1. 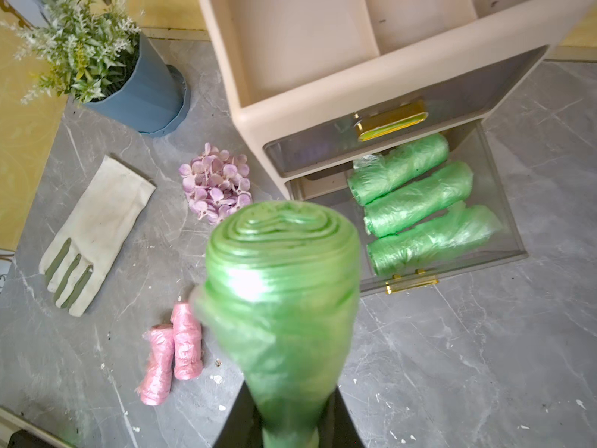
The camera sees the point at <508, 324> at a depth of 34 cm.
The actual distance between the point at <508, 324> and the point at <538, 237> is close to 11 cm.
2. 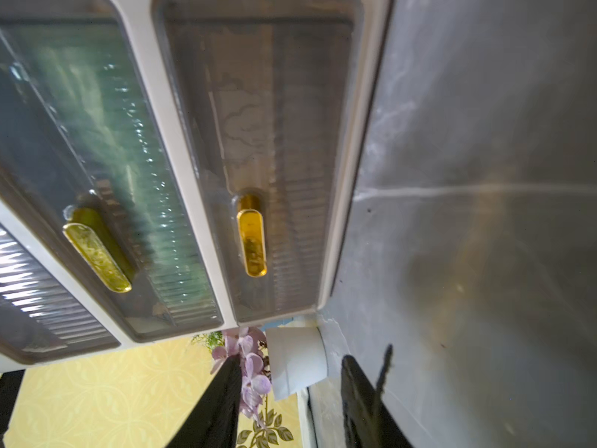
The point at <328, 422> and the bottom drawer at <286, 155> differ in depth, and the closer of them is the bottom drawer at <286, 155>.
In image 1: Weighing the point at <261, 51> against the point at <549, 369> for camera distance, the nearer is the point at <261, 51>.
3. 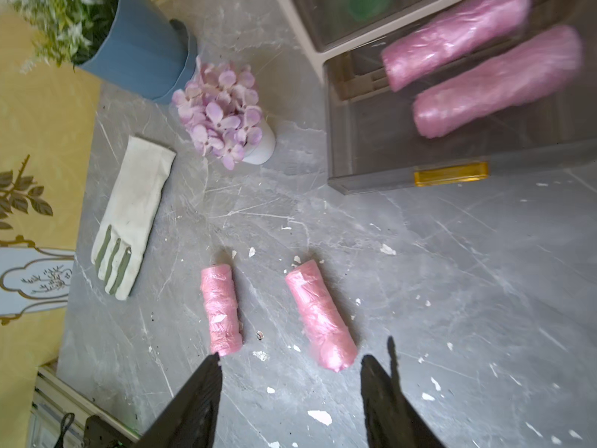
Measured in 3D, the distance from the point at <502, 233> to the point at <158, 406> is 48 cm.
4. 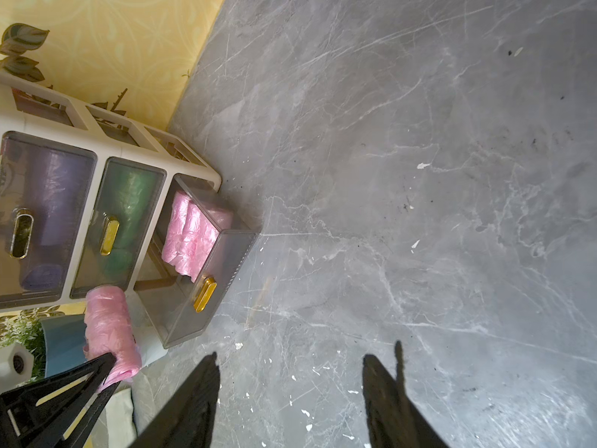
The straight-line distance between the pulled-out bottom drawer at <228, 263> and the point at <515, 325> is 28 cm.
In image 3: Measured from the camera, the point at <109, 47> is 30 cm away.
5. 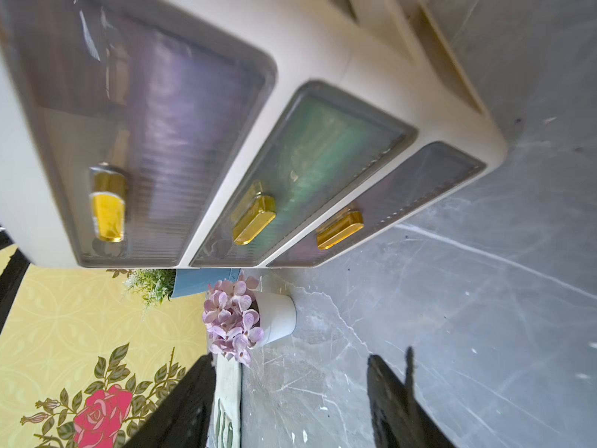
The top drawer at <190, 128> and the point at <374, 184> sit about 10 cm from each other.
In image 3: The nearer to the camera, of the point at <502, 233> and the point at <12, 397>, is the point at <502, 233>.
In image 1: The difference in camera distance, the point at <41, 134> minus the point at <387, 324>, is 13 cm.
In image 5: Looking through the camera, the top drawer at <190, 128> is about 9 cm away.
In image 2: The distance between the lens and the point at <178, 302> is 17 cm.
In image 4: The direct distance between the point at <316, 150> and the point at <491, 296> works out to 21 cm.
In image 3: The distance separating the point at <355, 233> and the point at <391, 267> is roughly 5 cm.
